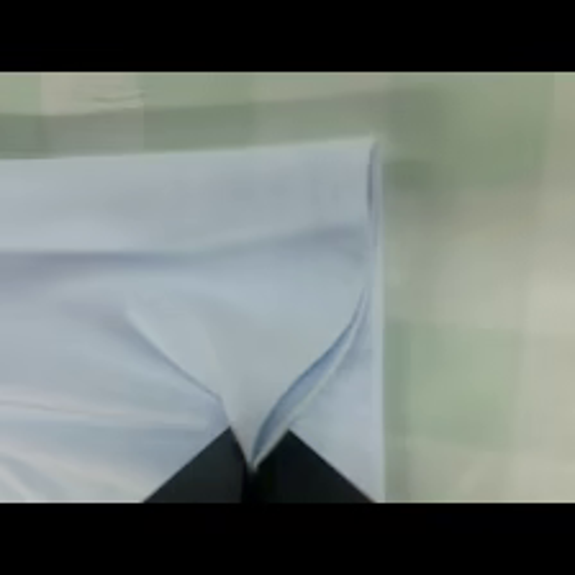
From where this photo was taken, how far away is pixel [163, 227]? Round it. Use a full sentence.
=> The image puts pixel [163, 227] at a depth of 0.21 meters.
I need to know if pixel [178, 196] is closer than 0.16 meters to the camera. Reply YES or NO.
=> NO.
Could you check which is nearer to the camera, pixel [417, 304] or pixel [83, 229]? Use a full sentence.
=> Of pixel [417, 304] and pixel [83, 229], the lower depth value goes to pixel [417, 304].
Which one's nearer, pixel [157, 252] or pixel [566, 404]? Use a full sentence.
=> Of pixel [157, 252] and pixel [566, 404], the one in front from the camera's view is pixel [566, 404].
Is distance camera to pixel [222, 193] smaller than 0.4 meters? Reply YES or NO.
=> YES.
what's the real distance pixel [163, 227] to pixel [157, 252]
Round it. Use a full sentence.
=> Going straight from pixel [163, 227] to pixel [157, 252] covers 0.01 meters.
